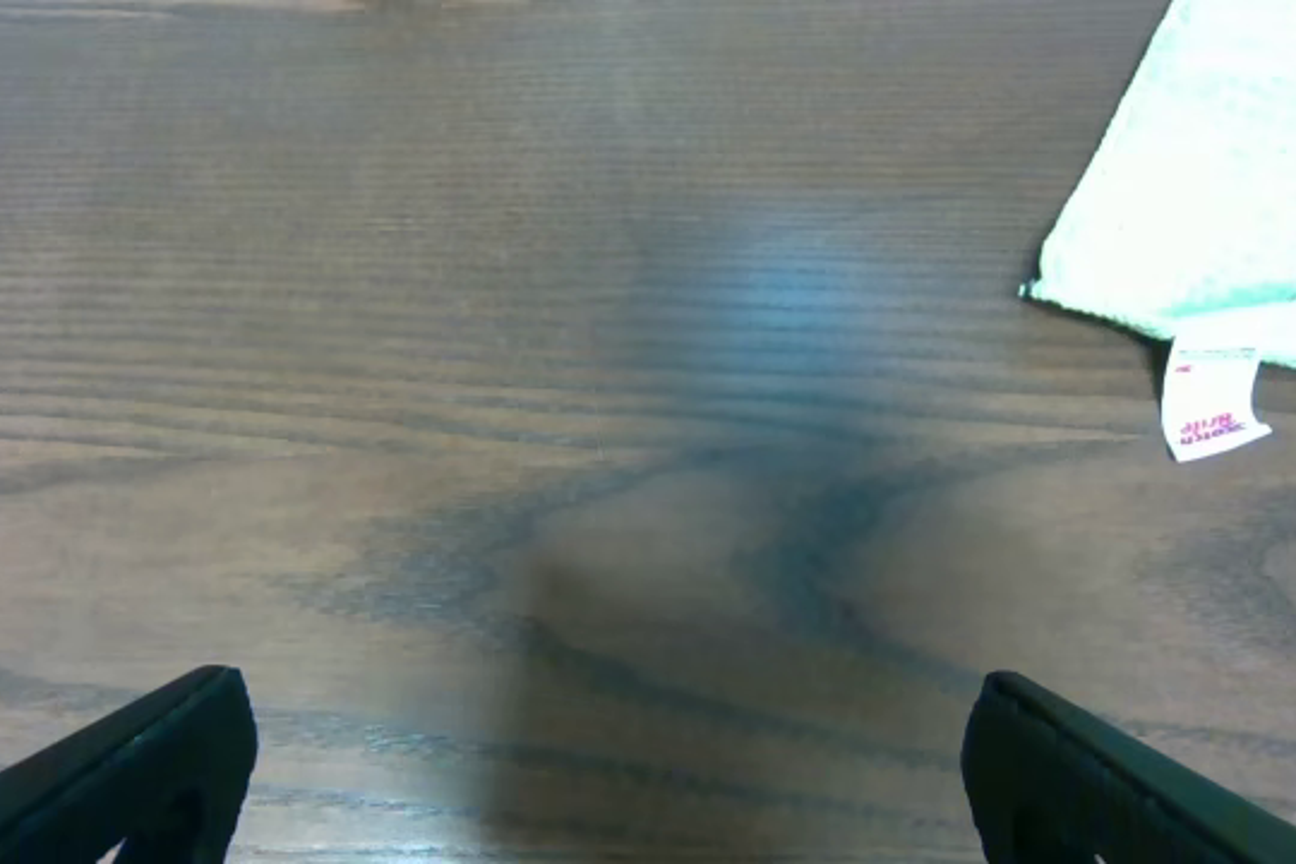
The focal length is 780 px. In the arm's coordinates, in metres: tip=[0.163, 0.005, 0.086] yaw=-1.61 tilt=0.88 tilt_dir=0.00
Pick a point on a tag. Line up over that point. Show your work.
Tag: pixel (1210, 423)
Spot straight below the gripper: (614, 745)
Error right in the picture ≈ 0.161 m
Error up in the picture ≈ 0.081 m
Picture right, in the arm's axes = (cos(yaw), sin(yaw)) = (cos(-1.61), sin(-1.61)) = (-0.039, -0.999)
Picture up, in the arm's axes = (-sin(yaw), cos(yaw)) = (0.999, -0.039)
Move = error right × picture right + error up × picture up = 0.161 × (-0.039, -0.999) + 0.081 × (0.999, -0.039) = (0.075, -0.164) m
New position = tip + move = (0.163, 0.005) + (0.075, -0.164) = (0.238, -0.159) m
Distance to move = √(0.075² + (-0.164)²) = 0.180 m
Already lined up (within 0.02 m)? 0.180 ≥ 0.02, so no
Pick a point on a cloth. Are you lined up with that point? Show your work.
Cloth: pixel (1210, 219)
Spot straight below the gripper: (614, 745)
Error right in the picture ≈ 0.180 m
Error up in the picture ≈ 0.148 m
Picture right, in the arm's axes = (cos(yaw), sin(yaw)) = (cos(-1.61), sin(-1.61)) = (-0.039, -0.999)
Picture up, in the arm's axes = (-sin(yaw), cos(yaw)) = (0.999, -0.039)
Move = error right × picture right + error up × picture up = 0.180 × (-0.039, -0.999) + 0.148 × (0.999, -0.039) = (0.141, -0.186) m
New position = tip + move = (0.163, 0.005) + (0.141, -0.186) = (0.304, -0.181) m
Distance to move = √(0.141² + (-0.186)²) = 0.233 m
Lined up (within 0.02 m)? 0.233 ≥ 0.02, so no
